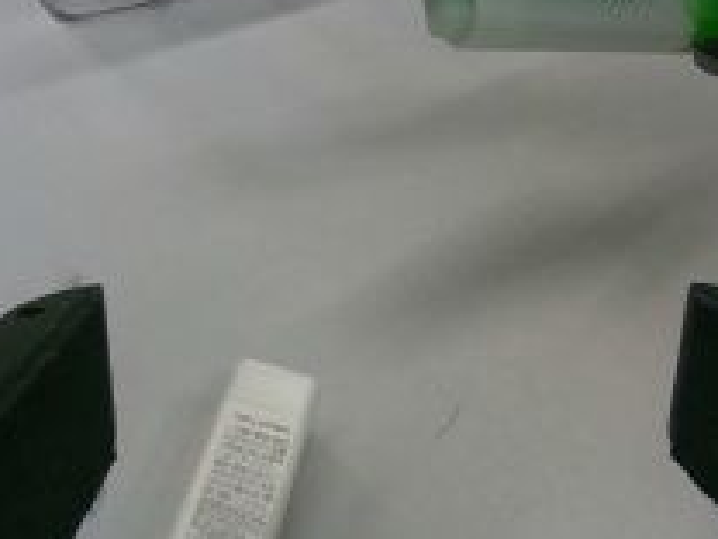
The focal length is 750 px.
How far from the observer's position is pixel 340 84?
11.06 inches

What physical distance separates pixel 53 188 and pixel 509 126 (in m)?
0.17

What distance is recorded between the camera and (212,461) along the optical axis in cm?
14.6

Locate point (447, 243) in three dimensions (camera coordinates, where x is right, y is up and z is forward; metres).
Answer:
(0.027, 0.008, 0.234)

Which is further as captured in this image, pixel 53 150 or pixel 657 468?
pixel 53 150

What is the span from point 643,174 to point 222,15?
0.17 m

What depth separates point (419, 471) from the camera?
0.18 metres

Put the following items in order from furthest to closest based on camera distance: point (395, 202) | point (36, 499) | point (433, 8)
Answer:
point (395, 202) > point (433, 8) > point (36, 499)

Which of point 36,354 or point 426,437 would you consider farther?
point 426,437

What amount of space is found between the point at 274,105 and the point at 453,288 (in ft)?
0.31

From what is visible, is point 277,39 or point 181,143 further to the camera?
point 277,39

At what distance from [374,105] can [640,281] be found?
112mm

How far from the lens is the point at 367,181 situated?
9.72 inches

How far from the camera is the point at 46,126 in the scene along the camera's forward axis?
0.23 m

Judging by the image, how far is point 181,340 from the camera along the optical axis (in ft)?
0.62

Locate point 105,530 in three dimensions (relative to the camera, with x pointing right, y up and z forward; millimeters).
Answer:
(-53, -54, 153)

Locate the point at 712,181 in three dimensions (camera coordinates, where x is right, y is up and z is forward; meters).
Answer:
(0.135, 0.034, 0.290)

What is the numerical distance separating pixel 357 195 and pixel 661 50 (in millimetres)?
97

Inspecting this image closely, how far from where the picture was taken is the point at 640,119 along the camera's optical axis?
1.020ft

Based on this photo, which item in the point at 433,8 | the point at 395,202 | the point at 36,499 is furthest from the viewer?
the point at 395,202

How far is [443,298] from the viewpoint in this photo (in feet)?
0.72

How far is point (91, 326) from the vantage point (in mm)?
89

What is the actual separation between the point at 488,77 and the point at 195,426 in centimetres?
19.8
